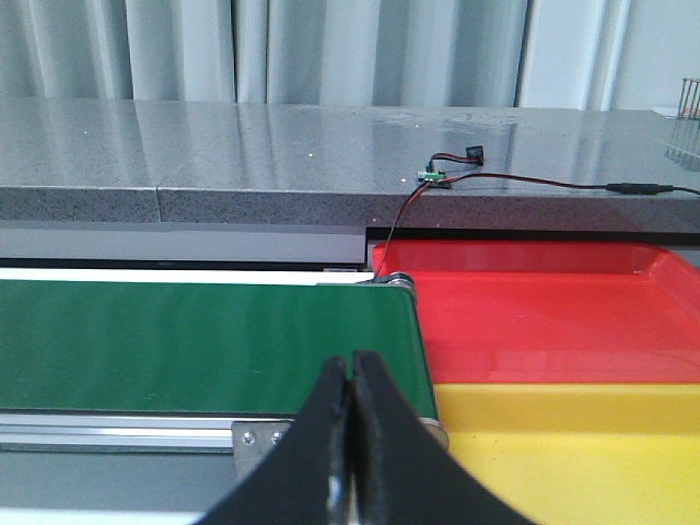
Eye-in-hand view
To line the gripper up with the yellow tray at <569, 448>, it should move 14.2 centimetres right and 17.7 centimetres down.
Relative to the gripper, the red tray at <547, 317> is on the right.
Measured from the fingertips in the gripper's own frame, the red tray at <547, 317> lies 18.6 centimetres right, 17.1 centimetres down and 36.5 centimetres forward.
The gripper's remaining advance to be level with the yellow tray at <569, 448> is 19.2 centimetres.
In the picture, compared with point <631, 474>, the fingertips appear higher.
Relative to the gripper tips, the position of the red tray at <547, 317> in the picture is higher.
